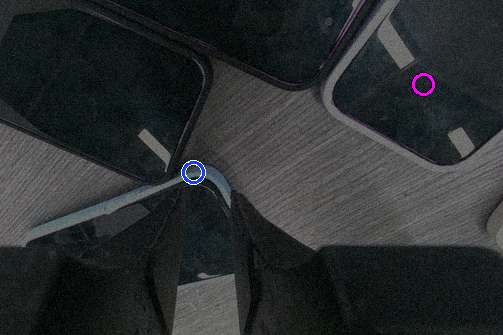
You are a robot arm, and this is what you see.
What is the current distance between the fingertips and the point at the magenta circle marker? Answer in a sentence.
The point at the magenta circle marker is located 0.104 m from the end effector's fingertips.
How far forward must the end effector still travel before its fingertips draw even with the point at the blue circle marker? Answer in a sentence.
Looking down the gripper's axis, the fingertips are behind the point at the blue circle marker by 0.019 m.
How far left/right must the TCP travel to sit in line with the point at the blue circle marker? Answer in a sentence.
With respect to the gripper tips, the lateral displacement of the point at the blue circle marker is 0.007 m to the left.
